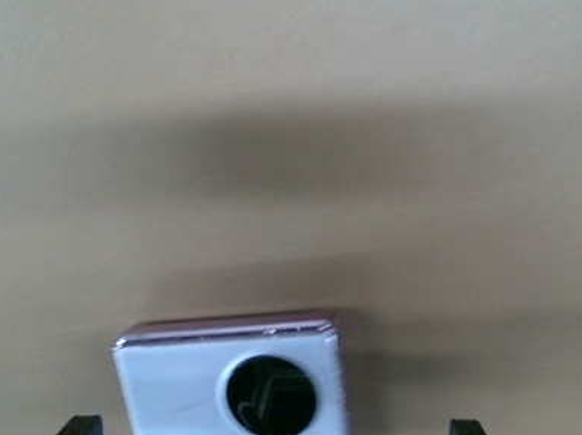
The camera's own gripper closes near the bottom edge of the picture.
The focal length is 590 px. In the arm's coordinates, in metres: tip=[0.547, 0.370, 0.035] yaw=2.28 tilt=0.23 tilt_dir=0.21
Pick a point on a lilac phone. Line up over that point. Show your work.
Lilac phone: at (239, 428)
Spot straight below the gripper: (289, 386)
Offset right in the picture ≈ -0.017 m
Offset up in the picture ≈ -0.017 m
Picture right, in the arm's axes = (cos(yaw), sin(yaw)) = (cos(2.28), sin(2.28)) = (-0.651, 0.759)
Picture up, in the arm's axes = (-sin(yaw), cos(yaw)) = (-0.759, -0.651)
Move = offset right × picture right + offset up × picture up = -0.017 × (-0.651, 0.759) + (-0.017) × (-0.759, -0.651) = (0.024, -0.002) m
Target = tip + move = (0.547, 0.370) + (0.024, -0.002) = (0.571, 0.368) m
Length of the move = √(0.024² + (-0.002)²) = 0.024 m
Lined up already (within 0.02 m)? 0.024 ≥ 0.02, so no
